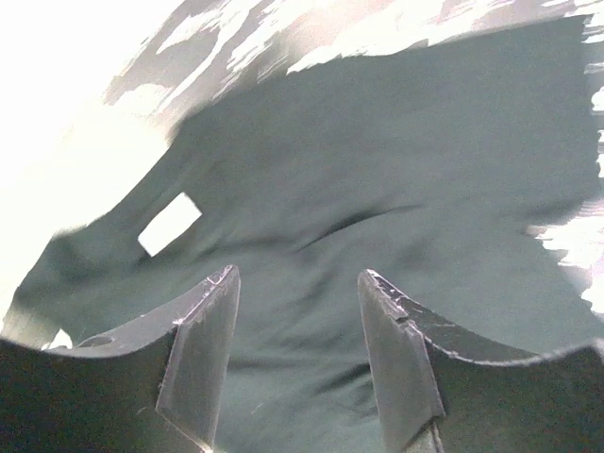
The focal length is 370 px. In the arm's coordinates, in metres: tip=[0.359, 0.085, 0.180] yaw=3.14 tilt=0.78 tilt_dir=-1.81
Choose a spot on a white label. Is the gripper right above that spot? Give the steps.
White label: pixel (170, 225)
Spot straight below the gripper: (255, 230)
Offset right in the image ≈ -0.067 m
Offset up in the image ≈ 0.005 m
Image right, in the arm's axes = (cos(yaw), sin(yaw)) = (cos(3.14), sin(3.14)) = (-1.000, 0.002)
Image up, in the arm's axes = (-sin(yaw), cos(yaw)) = (-0.002, -1.000)
Move = offset right × image right + offset up × image up = -0.067 × (-1.000, 0.002) + 0.005 × (-0.002, -1.000) = (0.067, -0.005) m
New position = tip + move = (0.359, 0.085) + (0.067, -0.005) = (0.426, 0.080) m
Distance to move = √(0.067² + (-0.005)²) = 0.067 m
Lined up (within 0.02 m)? 0.067 ≥ 0.02, so no
